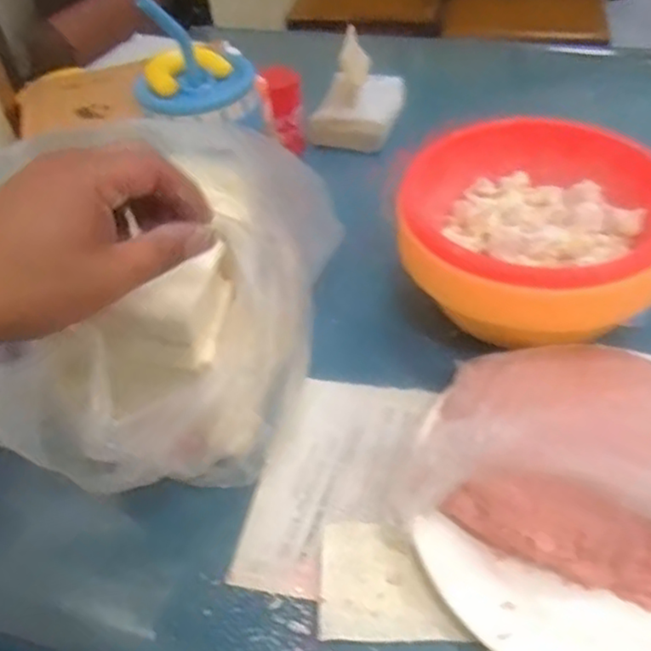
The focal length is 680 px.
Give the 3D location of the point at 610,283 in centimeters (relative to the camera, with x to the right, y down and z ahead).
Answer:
(19.1, -2.8, 45.4)

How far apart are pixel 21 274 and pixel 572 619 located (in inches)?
13.32

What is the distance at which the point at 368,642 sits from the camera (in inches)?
15.42

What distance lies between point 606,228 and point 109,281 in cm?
39.1

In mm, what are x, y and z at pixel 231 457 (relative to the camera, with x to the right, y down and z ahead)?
(-63, 88, 456)

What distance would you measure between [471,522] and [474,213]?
0.804 ft

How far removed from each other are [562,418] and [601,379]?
5.6 centimetres

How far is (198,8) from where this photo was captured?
120.7cm

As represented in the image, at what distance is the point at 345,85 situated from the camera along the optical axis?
755 mm

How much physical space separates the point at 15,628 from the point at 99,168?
31.2 cm

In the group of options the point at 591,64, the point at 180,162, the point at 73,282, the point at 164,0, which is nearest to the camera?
the point at 73,282

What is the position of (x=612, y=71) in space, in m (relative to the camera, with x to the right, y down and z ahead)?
(0.354, -0.313, 0.839)

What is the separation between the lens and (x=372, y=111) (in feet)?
2.483

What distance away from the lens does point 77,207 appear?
30.6 centimetres

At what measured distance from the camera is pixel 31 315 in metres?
0.304

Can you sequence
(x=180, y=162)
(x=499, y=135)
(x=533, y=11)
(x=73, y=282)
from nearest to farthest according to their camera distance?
(x=73, y=282)
(x=180, y=162)
(x=499, y=135)
(x=533, y=11)

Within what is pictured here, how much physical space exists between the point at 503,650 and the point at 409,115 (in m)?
0.575

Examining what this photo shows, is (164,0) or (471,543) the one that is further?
(164,0)

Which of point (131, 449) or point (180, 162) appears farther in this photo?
point (180, 162)

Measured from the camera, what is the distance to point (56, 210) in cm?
30.3

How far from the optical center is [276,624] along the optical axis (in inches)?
15.87

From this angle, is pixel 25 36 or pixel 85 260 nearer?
pixel 85 260

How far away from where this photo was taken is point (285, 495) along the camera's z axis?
463 millimetres
